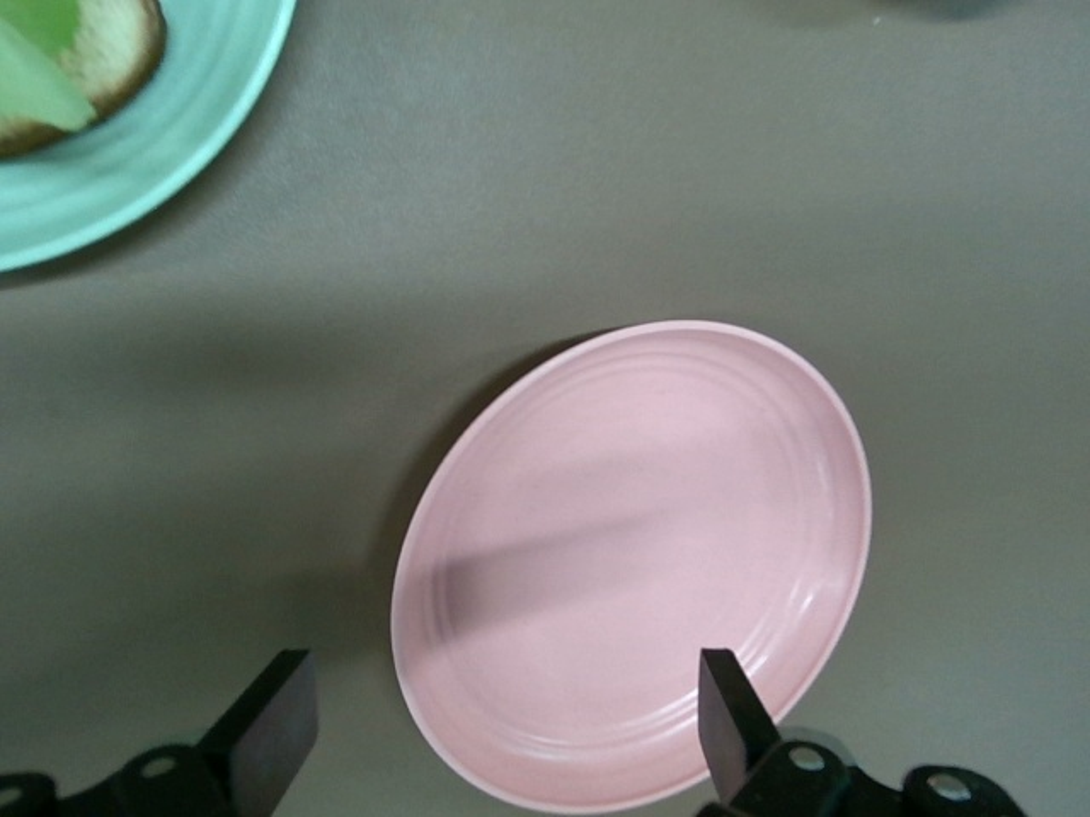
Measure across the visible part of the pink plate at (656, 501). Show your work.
Real size ≈ 19.3 cm
Edge pixels: (420, 727), (839, 401)
Size in pixels = √((839 − 420)² + (727 − 401)²) = 531 px
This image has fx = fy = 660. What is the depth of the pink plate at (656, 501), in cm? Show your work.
Depth = focal length × real size / size in pixels = 660 × 19.3 / 531 = 24.0 cm
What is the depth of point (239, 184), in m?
0.189
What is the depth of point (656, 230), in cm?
23.8
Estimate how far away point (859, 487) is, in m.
0.270
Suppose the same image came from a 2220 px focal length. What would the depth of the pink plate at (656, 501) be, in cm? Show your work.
Depth = focal length × real size / size in pixels = 2220 × 19.3 / 531 = 80.7 cm
